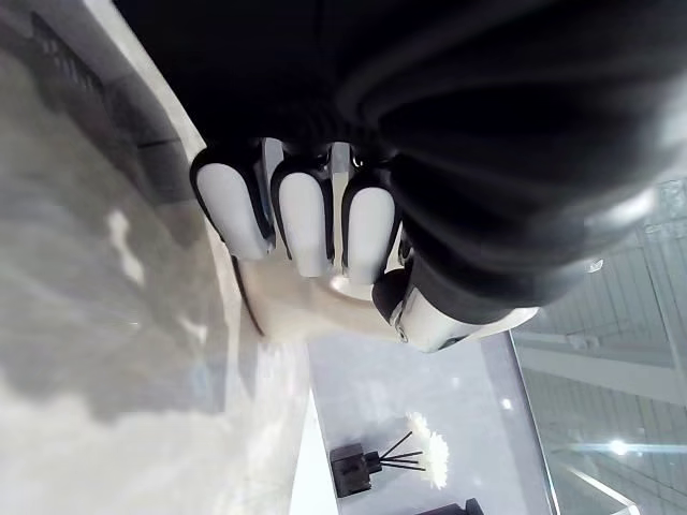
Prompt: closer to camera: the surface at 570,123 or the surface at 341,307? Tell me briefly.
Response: The surface at 570,123, it seems.

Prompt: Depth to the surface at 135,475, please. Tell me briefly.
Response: Roughly 6.5 centimeters from the viewpoint.

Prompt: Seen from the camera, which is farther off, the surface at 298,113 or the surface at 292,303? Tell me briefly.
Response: That's the surface at 292,303.

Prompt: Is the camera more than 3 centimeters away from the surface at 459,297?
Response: yes

